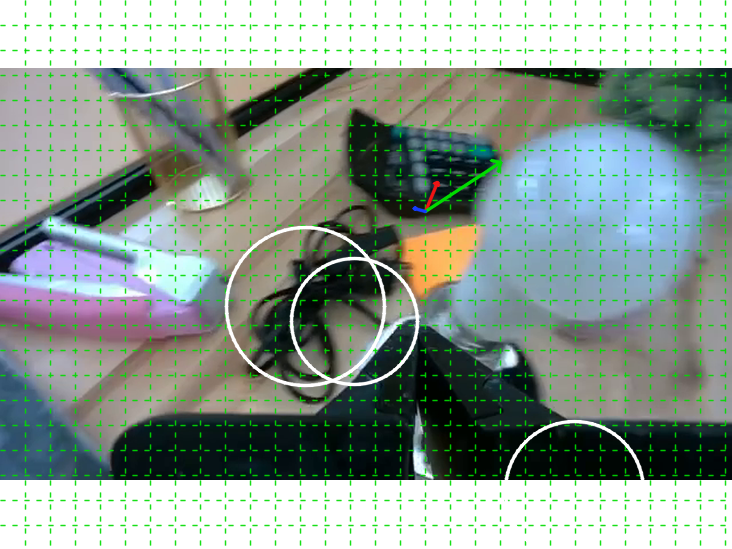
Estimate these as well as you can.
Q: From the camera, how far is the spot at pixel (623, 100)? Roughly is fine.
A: roughly 10 in
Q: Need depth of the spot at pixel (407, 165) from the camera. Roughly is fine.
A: roughly 12 in
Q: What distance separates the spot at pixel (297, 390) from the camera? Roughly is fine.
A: roughly 8 in
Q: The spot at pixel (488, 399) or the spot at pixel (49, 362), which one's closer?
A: the spot at pixel (488, 399)
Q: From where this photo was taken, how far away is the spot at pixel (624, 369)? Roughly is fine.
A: roughly 8 in
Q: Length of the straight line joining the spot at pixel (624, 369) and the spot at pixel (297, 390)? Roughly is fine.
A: roughly 7 in
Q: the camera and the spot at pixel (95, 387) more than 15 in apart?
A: no
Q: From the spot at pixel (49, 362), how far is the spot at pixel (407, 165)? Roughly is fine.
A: roughly 11 in
